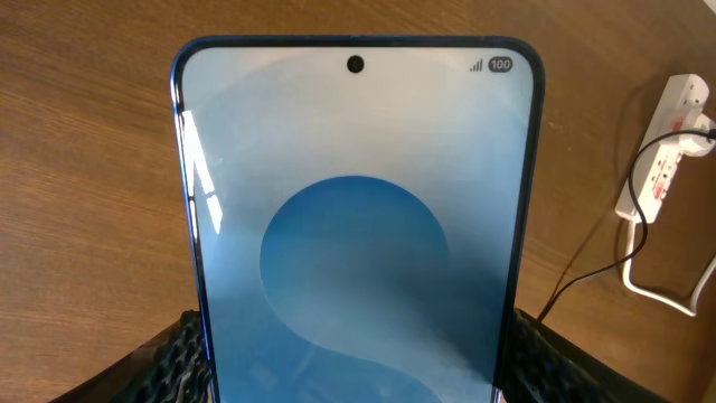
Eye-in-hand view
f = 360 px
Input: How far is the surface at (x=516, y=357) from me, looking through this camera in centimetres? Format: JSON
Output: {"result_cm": 8.4}
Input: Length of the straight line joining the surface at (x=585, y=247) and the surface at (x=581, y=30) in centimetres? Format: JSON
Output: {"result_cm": 28.4}
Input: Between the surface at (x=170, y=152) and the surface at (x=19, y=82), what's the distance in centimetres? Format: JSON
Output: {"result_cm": 10.5}
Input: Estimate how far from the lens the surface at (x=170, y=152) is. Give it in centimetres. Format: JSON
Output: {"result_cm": 29.7}
